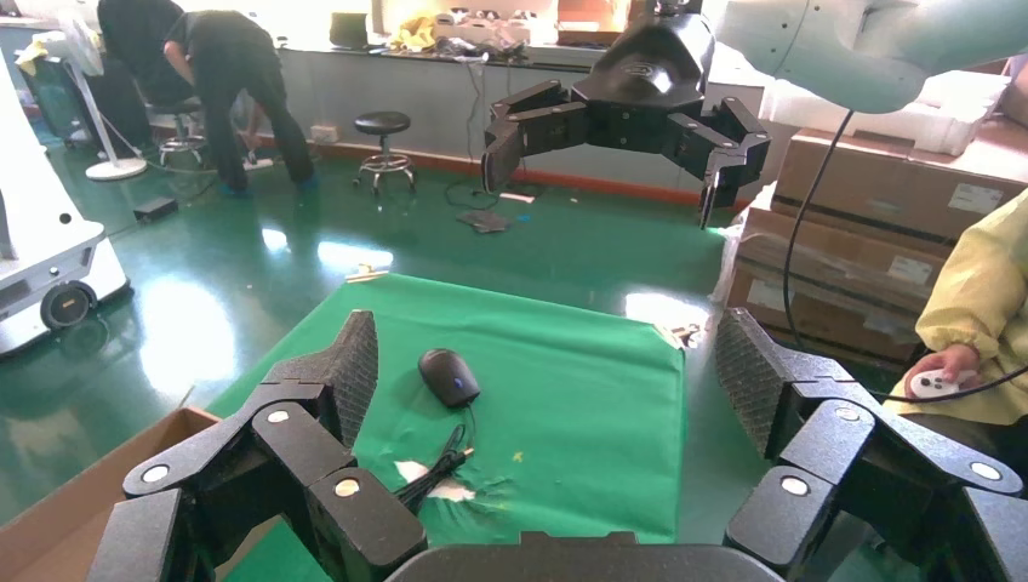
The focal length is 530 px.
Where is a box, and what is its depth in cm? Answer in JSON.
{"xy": [901, 194], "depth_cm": 164.4}
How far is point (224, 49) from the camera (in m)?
2.981
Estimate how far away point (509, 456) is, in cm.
63.4
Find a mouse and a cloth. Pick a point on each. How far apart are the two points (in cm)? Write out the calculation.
Mouse: pixel (444, 370), depth ≈ 70.4 cm
Cloth: pixel (572, 469), depth ≈ 62.1 cm
Offset in the image plane ≈ 19.4 cm
Depth offset = 70.4 - 62.1 = 8.3 cm
Straight-line distance = √(offset in the image plane² + depth offset²) = √(19.4² + 8.3²) = 21.1 cm
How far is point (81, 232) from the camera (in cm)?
205.5
